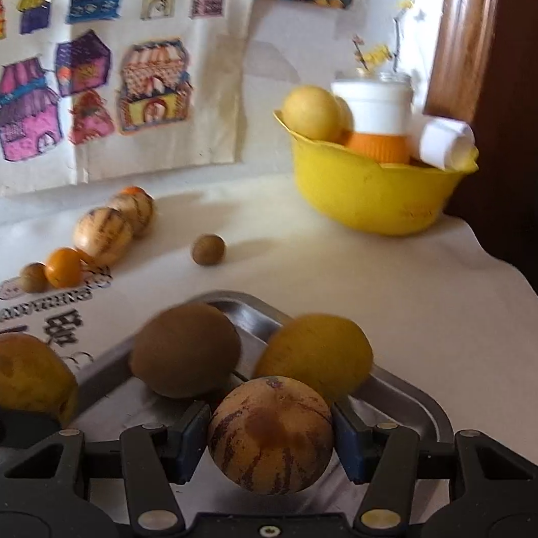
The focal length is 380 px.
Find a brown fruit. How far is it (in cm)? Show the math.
Location: (185, 358)
Edges: (167, 310), (202, 393)
Span in pixels = sqrt((202 - 167)^2 + (393 - 310)^2) = 90 px
Physical span ≈ 5.2 cm
Depth = focal length * physical span / span in pixels = 380 * 5.2 / 90 = 22.0 cm
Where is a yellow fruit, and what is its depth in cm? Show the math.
Location: (317, 355)
Edges: (272, 336), (370, 372)
Span in pixels = sqrt((370 - 272)^2 + (372 - 336)^2) = 104 px
Physical span ≈ 5.7 cm
Depth = focal length * physical span / span in pixels = 380 * 5.7 / 104 = 20.8 cm
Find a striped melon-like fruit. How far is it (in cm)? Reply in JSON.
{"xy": [271, 436], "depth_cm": 11.9}
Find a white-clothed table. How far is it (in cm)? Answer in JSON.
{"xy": [444, 299], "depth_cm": 31.3}
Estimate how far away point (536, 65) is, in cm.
32.0
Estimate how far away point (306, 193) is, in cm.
38.3
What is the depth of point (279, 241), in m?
0.356
